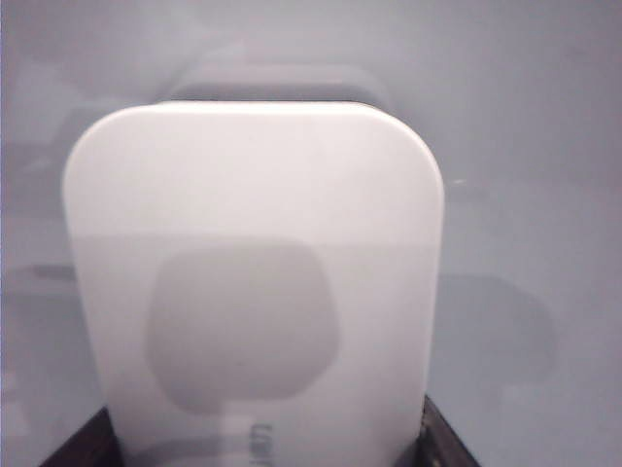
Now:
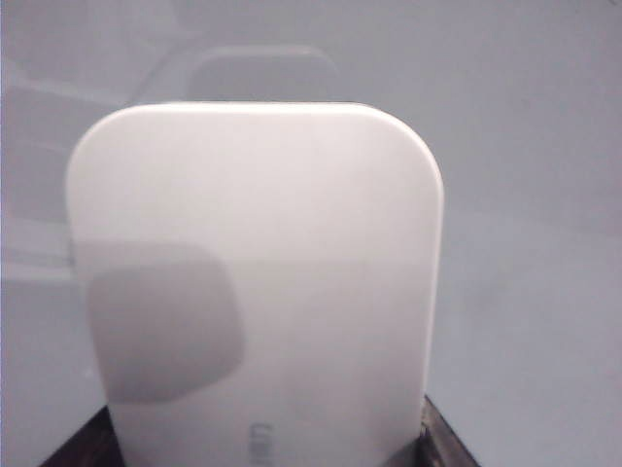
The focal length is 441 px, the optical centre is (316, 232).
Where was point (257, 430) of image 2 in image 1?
moved
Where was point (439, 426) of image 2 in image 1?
on the gripper
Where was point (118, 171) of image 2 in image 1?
moved
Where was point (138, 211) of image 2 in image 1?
moved
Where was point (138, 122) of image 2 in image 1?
on the gripper
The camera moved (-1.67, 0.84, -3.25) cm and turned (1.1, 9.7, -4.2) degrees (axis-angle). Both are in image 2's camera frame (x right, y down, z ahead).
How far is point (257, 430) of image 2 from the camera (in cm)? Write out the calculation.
In image 1: it moved, so can't triangulate
Estimated depth ≈ 8.6 cm
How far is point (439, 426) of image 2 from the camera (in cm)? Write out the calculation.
In image 1: it moves with the camera, so can't triangulate
Estimated depth ≈ 8.6 cm
